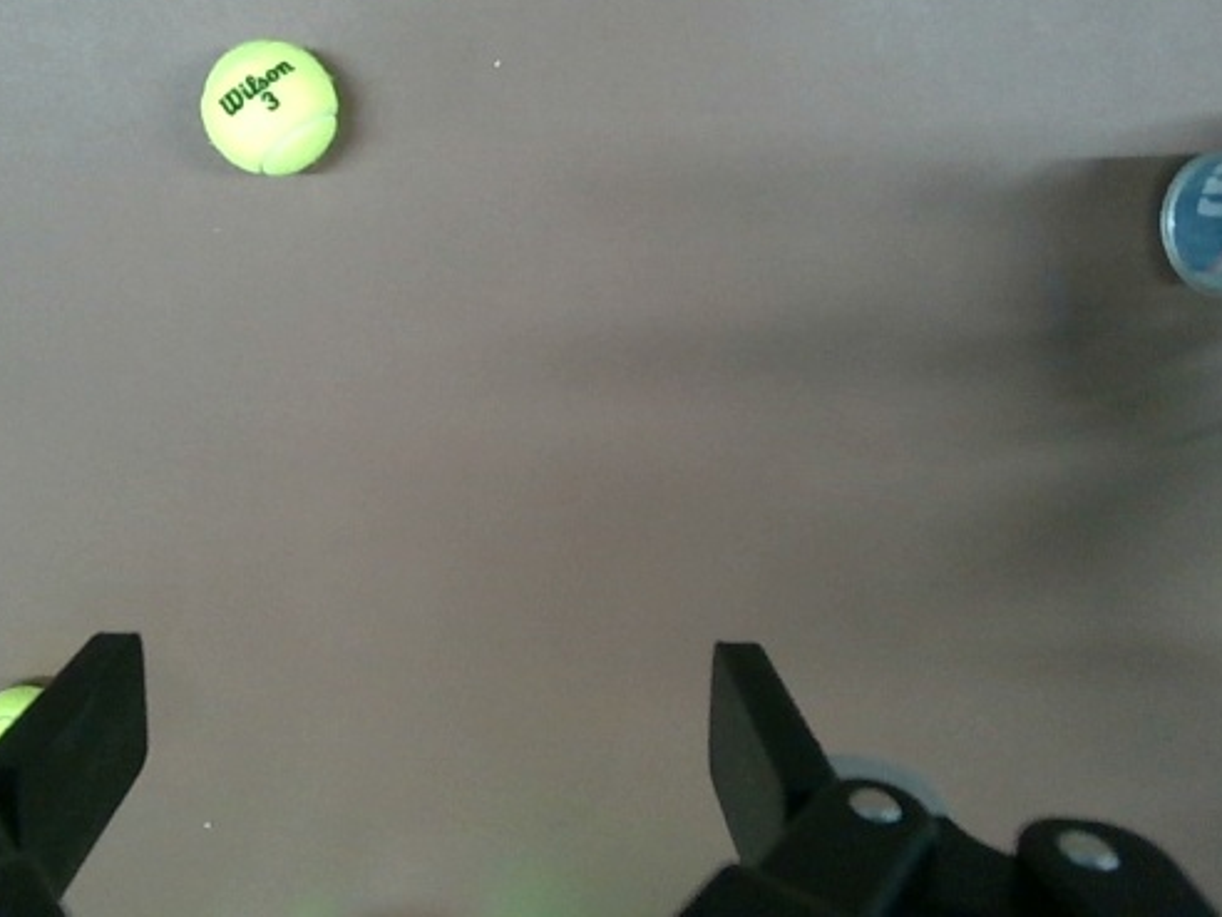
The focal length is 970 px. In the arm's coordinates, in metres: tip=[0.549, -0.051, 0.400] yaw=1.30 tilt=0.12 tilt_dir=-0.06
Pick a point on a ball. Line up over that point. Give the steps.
Ball: pixel (269, 103)
Spot straight below the gripper: (453, 295)
Offset right in the image ≈ -0.087 m
Offset up in the image ≈ 0.110 m
Image right, in the arm's axes = (cos(yaw), sin(yaw)) = (cos(1.30), sin(1.30)) = (0.267, 0.964)
Image up, in the arm's axes = (-sin(yaw), cos(yaw)) = (-0.964, 0.267)
Move = offset right * image right + offset up * image up = -0.087 * (0.267, 0.964) + 0.110 * (-0.964, 0.267) = (-0.129, -0.054) m
New position = tip + move = (0.549, -0.051) + (-0.129, -0.054) = (0.420, -0.105) m
Length of the move = sqrt((-0.129)^2 + (-0.054)^2) = 0.140 m
Lined up before the move (within 0.02 m)? 0.140 >= 0.02, so no
